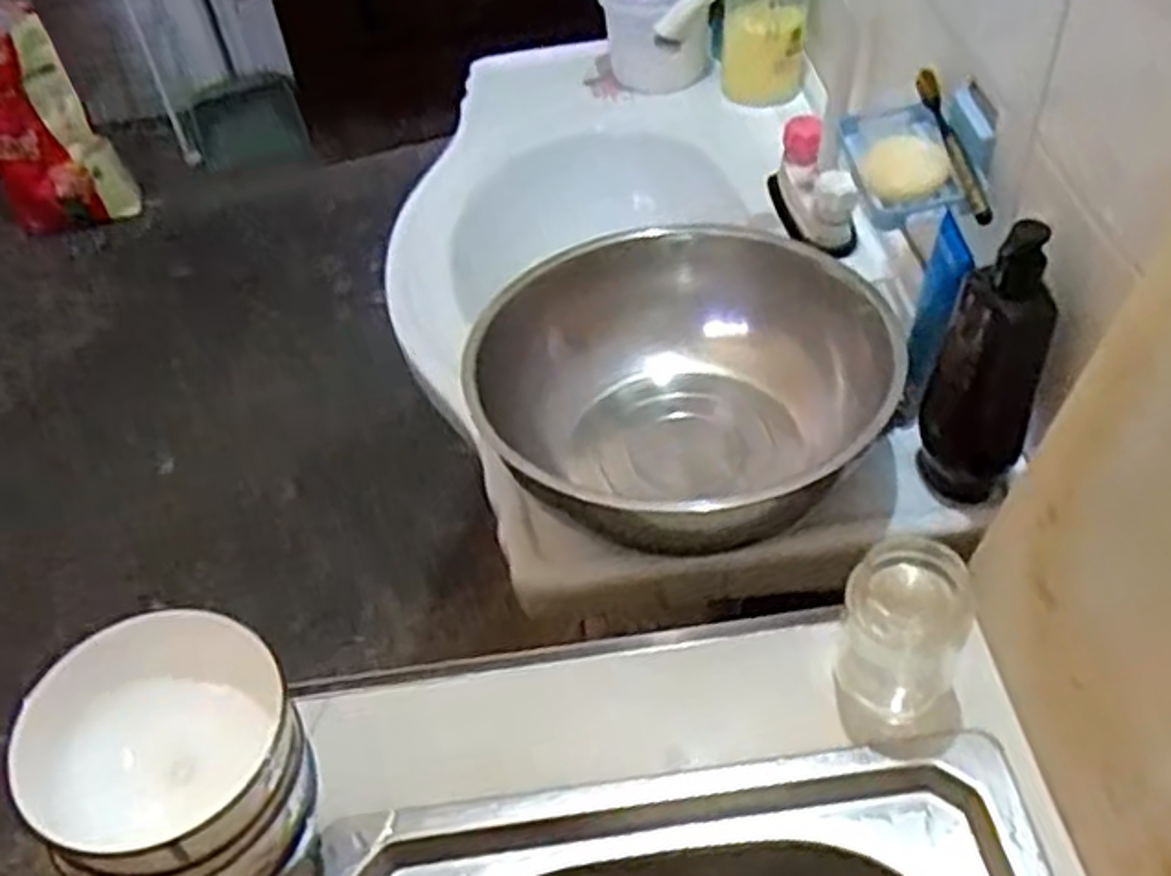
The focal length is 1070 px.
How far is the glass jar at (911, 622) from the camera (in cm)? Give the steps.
Edges: (919, 537), (891, 732)
Real span: about 12.0 cm
Apparent span = sqrt((919 - 891)^2 + (732 - 537)^2) = 197 px
Distance = focal length * real span / apparent span = 1070 * 12.0 / 197 = 65.2 cm
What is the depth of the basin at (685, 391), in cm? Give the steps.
Edges: (461, 388), (904, 388)
Real span: about 33.7 cm
Apparent span = 904 - 461 = 443 px
Distance = focal length * real span / apparent span = 1070 * 33.7 / 443 = 81.4 cm
